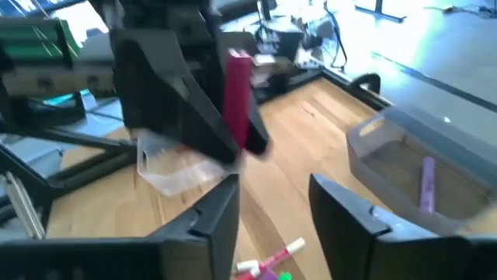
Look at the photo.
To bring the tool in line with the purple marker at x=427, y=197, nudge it right.
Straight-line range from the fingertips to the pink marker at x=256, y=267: thirty centimetres.
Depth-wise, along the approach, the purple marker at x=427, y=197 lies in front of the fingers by twenty-two centimetres.
